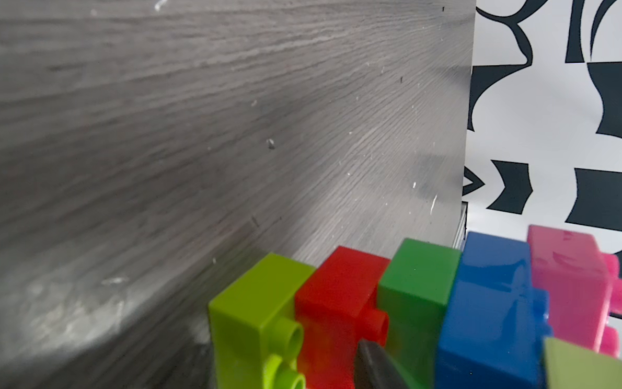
Query: Would you say the surface at (302, 124) or the surface at (57, 230) is farther from the camera?
Result: surface at (302, 124)
Query: Which is closest to the camera between the surface at (70, 104) and the surface at (412, 364)?
Result: surface at (70, 104)
Query: Depth reading at the surface at (235, 93)? Measure in centimeters. Just the number.
Result: 9.2
Query: I want the one farther from the camera, the surface at (417, 294) or the surface at (128, 366).
Result: surface at (417, 294)
